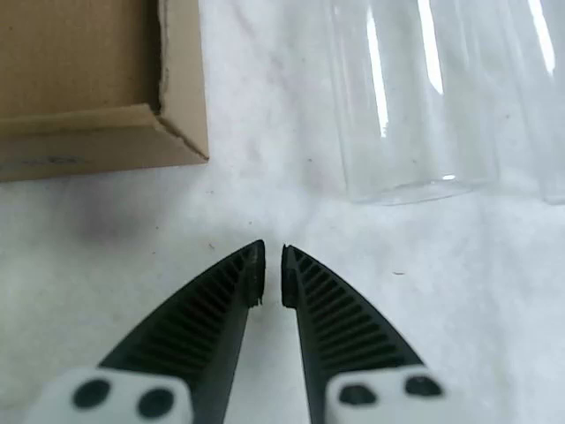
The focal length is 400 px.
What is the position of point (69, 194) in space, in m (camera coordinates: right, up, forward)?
(-0.103, 0.008, 0.187)

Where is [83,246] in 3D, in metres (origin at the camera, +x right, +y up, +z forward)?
(-0.095, -0.016, 0.184)

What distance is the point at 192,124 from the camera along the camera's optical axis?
14.8 cm

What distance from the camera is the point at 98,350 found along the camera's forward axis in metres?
0.179

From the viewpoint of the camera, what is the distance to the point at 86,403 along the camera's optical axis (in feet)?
0.230

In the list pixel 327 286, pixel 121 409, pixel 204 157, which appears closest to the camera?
pixel 121 409

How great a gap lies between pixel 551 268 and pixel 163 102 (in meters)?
0.179

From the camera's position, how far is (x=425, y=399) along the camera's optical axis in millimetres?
74

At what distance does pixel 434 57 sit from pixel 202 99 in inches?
4.47

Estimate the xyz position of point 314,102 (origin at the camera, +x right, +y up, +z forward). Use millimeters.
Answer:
(12, 53, 191)

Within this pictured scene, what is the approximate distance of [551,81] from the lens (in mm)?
198

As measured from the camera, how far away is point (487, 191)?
7.54 inches

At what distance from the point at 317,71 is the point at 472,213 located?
10.0 centimetres

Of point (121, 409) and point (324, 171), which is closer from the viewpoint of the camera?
point (121, 409)

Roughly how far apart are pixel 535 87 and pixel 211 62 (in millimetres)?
160

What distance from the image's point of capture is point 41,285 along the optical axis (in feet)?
0.600

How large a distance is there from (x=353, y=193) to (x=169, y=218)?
0.087 m

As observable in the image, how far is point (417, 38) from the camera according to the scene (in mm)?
194

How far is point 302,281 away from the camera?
12.2cm

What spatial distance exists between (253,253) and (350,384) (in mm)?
67

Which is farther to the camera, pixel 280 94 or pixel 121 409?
pixel 280 94

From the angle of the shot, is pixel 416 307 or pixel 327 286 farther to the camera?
pixel 416 307

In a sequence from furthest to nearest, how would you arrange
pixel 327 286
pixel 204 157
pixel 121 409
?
pixel 204 157
pixel 327 286
pixel 121 409
